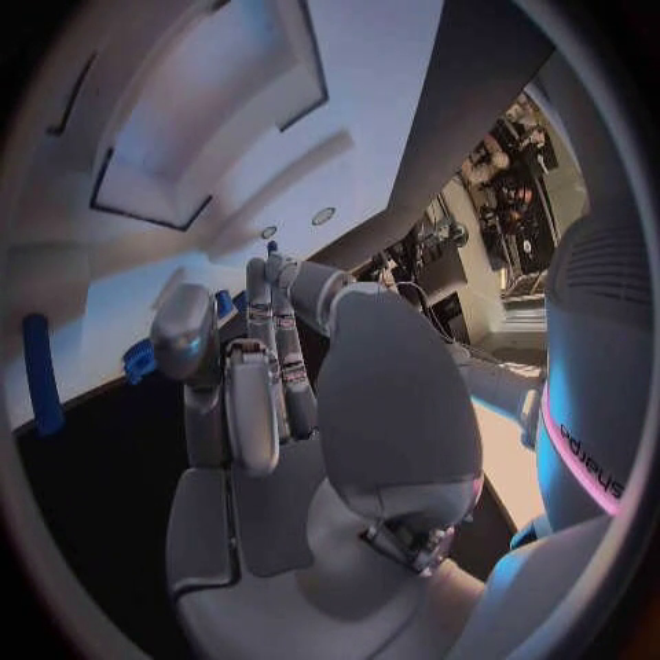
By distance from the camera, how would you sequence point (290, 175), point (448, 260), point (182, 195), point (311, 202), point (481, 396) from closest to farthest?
point (182, 195), point (290, 175), point (311, 202), point (481, 396), point (448, 260)

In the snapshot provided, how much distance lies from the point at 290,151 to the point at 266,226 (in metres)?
0.052

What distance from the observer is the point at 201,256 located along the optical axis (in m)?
0.104

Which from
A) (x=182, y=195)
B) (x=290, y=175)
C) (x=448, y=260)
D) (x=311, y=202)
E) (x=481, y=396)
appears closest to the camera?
(x=182, y=195)

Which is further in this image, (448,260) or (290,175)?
(448,260)

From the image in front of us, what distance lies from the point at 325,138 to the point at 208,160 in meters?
0.062

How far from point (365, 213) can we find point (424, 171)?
3.36 inches

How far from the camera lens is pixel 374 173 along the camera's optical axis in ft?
0.429

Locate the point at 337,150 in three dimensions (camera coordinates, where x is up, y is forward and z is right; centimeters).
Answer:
(8.3, 8.9, 0.7)

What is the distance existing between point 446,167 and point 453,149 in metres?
0.042

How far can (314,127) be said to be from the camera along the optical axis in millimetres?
67

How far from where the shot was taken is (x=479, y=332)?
91.19 inches

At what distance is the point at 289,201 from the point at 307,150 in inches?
1.35

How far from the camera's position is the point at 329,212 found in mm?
152

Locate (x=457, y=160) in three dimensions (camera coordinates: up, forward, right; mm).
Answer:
(179, 167, 175)

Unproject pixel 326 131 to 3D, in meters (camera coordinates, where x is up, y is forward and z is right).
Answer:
(0.079, 0.072, 0.001)

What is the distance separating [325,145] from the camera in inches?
3.16

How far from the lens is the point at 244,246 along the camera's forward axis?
126mm

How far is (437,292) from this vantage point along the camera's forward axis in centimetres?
139.4

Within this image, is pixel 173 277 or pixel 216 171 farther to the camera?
pixel 173 277

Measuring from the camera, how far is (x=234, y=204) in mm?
83

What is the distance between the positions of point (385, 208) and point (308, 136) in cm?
19.4

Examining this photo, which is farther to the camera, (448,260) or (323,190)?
(448,260)
